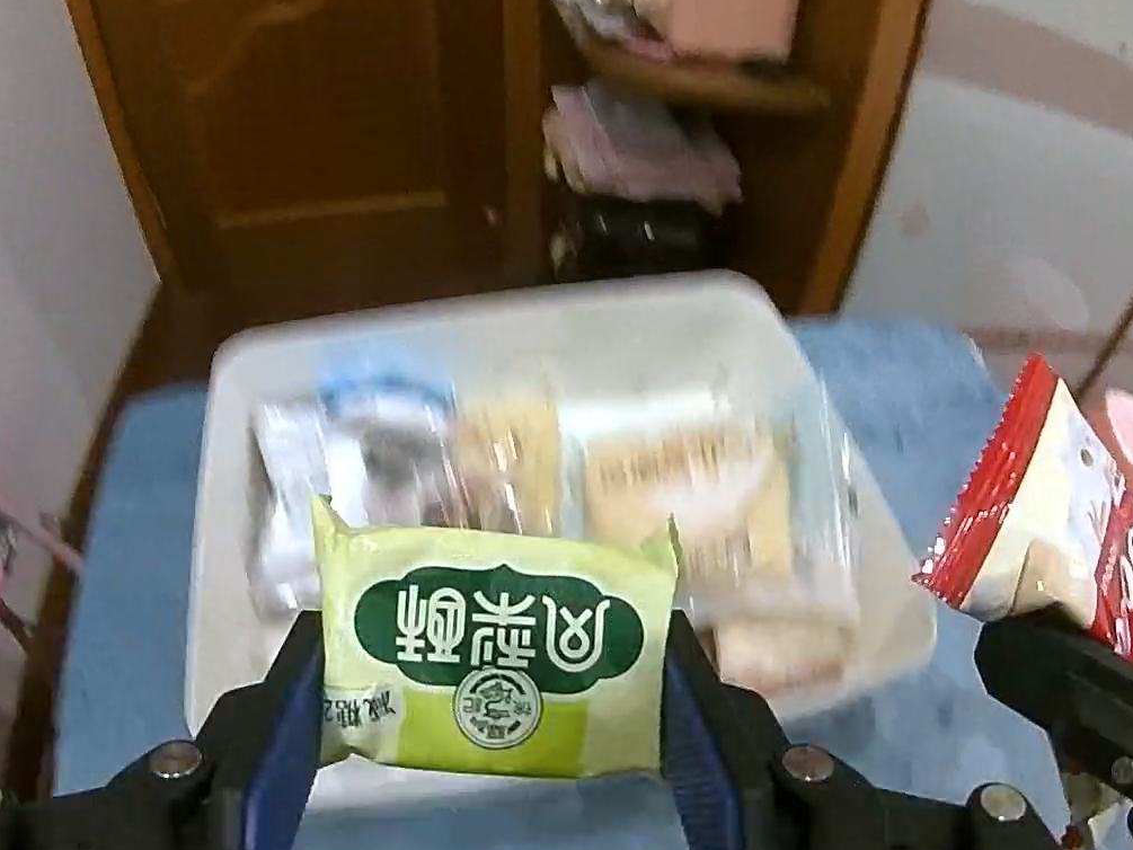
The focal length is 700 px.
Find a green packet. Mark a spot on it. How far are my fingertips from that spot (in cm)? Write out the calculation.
Where the fingertips would meet: pixel (477, 635), depth: about 13.1 cm
Green packet: pixel (470, 653), depth: about 9.9 cm
Ahead = object depth - fingertip depth = 9.9 - 13.1 = -3.2 cm
Right of the fingertips: about -0.1 cm
Down from the fingertips: about -0.6 cm
Distance = sqrt(ahead^2 + right^2 + down^2) = sqrt((-3.2)^2 + (-0.1)^2 + (-0.6)^2) = 3.3 cm
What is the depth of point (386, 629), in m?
0.100
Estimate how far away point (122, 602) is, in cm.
36.0
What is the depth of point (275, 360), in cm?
40.5
